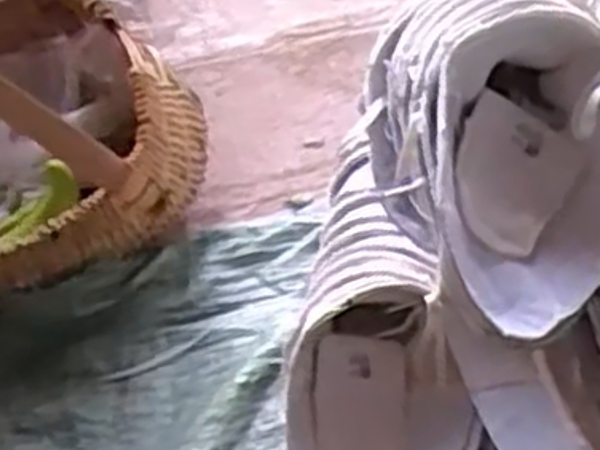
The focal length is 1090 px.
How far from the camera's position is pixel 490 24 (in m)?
0.673

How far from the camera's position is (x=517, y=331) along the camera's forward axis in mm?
621

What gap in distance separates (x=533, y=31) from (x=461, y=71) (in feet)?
0.184

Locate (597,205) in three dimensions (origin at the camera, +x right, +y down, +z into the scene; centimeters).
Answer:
(19.3, -1.3, 69.4)

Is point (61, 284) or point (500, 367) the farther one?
point (61, 284)

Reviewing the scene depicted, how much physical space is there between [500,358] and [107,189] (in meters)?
0.373

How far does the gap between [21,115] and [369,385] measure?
36.4 cm

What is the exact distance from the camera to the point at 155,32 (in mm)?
1226

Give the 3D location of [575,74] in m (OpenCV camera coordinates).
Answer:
(0.197, -0.108, 0.763)

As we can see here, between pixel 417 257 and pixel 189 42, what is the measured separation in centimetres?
69.2

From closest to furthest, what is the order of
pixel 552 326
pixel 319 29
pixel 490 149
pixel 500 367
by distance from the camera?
pixel 552 326, pixel 490 149, pixel 500 367, pixel 319 29

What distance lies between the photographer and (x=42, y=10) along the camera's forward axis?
1.150 m

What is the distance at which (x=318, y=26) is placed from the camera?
1.525 meters

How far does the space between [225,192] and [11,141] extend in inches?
9.25

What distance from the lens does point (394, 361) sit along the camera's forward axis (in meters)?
0.924

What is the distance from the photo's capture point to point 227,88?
4.545 feet

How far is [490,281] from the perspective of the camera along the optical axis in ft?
2.149

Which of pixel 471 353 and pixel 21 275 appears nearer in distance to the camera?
pixel 471 353

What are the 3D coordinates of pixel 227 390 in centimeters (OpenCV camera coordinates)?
(-6.4, 14.8, 99.2)

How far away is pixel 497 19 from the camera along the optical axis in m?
0.671

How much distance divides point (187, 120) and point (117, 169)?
0.154 m

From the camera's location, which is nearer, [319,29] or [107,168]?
[107,168]

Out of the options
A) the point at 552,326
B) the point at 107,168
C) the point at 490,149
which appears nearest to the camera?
the point at 552,326
